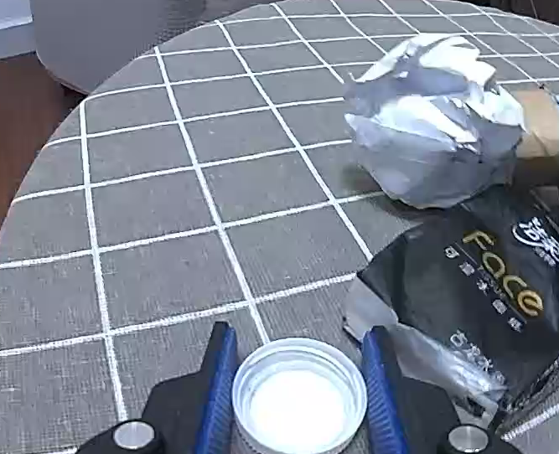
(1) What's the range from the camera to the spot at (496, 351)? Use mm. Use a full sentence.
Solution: The spot at (496, 351) lies at roughly 113mm from the camera.
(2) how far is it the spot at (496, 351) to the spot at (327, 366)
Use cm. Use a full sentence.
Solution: In the real scene, the spot at (496, 351) and the spot at (327, 366) are separated by 4.1cm, point to point.
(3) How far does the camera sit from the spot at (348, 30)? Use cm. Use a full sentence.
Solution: Seen from the camera, the spot at (348, 30) lies at a depth of 29.0cm.
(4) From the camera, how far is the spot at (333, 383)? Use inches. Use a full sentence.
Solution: The depth of the spot at (333, 383) is 4.8in.
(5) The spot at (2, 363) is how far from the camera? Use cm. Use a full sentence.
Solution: The estimated depth of the spot at (2, 363) from the camera is 12.2cm.
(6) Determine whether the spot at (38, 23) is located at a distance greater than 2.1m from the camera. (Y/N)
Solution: N
